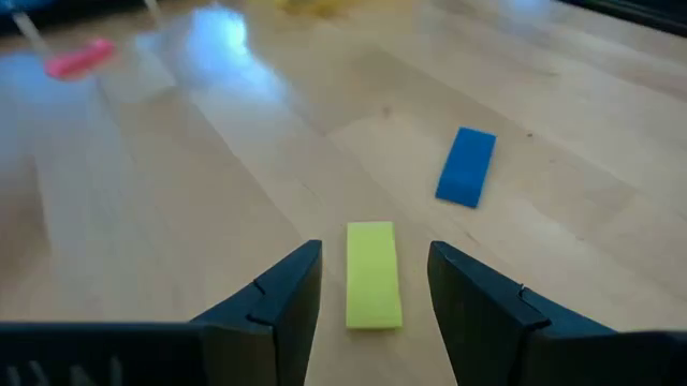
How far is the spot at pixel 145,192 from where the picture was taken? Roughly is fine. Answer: roughly 178 mm
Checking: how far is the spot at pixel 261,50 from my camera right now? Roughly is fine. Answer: roughly 276 mm
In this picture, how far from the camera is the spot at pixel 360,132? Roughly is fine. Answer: roughly 202 mm
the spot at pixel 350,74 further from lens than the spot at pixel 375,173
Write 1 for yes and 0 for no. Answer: 1
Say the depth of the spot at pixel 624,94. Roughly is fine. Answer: roughly 215 mm
